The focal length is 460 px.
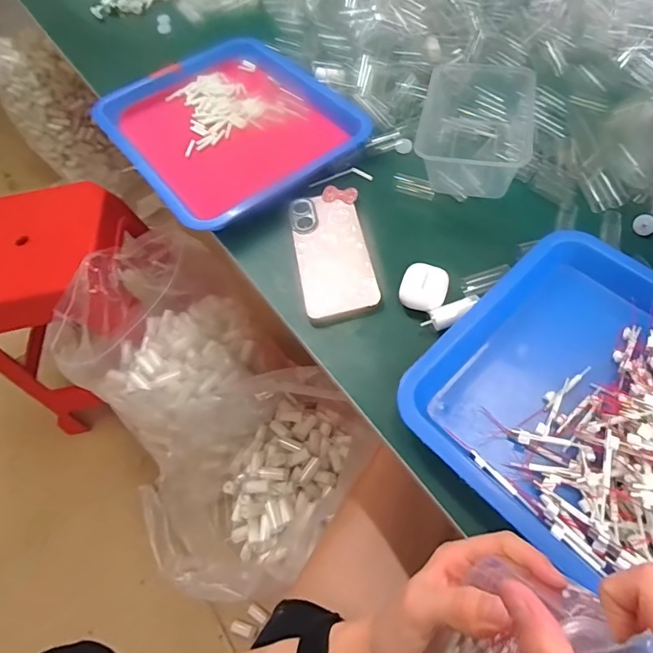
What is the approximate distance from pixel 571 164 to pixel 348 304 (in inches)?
11.92

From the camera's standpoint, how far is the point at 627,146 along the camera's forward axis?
19.44 inches

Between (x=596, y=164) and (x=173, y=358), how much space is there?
2.426ft

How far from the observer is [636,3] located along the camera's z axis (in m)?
0.607

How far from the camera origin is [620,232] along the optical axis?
0.443 m

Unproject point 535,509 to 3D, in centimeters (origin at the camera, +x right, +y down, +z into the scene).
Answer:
(15.8, 13.6, 34.0)

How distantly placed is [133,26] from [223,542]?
0.985 meters

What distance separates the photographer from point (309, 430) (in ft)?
3.032

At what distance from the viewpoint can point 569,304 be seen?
42.0 centimetres

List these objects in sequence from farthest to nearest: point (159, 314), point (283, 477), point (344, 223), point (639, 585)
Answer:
point (159, 314) > point (283, 477) > point (344, 223) > point (639, 585)

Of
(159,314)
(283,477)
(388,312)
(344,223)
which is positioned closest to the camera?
(388,312)

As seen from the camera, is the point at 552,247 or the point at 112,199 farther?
the point at 112,199

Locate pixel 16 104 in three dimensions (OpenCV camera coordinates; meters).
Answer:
(-0.963, -0.708, 1.551)

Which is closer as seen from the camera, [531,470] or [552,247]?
[531,470]

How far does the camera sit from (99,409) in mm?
1247

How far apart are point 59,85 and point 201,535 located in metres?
1.426

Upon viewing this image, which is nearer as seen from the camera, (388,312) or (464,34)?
(388,312)

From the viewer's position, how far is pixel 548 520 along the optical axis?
332 millimetres

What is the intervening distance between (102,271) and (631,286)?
92.1 cm

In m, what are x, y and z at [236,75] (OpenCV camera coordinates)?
(-0.133, -0.385, 0.702)

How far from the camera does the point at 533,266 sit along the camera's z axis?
41.7 cm

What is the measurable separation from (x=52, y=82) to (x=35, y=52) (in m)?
0.101

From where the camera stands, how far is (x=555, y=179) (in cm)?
48.6
